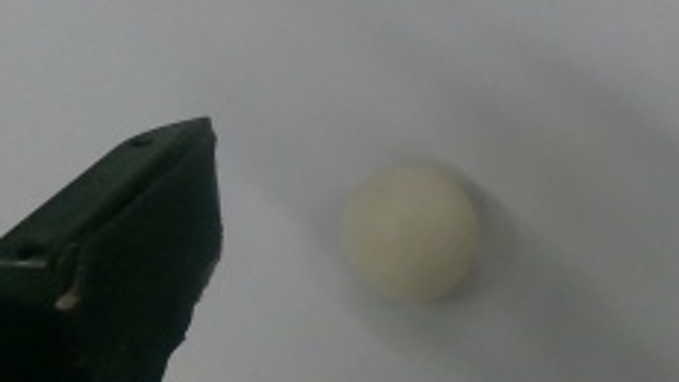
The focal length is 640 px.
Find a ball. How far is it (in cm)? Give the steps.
Position in the image: (412, 233)
Edge pixels: (364, 282), (464, 182)
Size in the image = sqrt((464 - 364)**2 + (282 - 182)**2) = 141 px
Physical size ~ 4.1 cm
Distance = focal length * physical size / size in the image = 640 * 4.1 / 141 = 18.6 cm
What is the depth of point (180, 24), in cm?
24.6
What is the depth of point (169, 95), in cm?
23.4
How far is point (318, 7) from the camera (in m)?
0.248
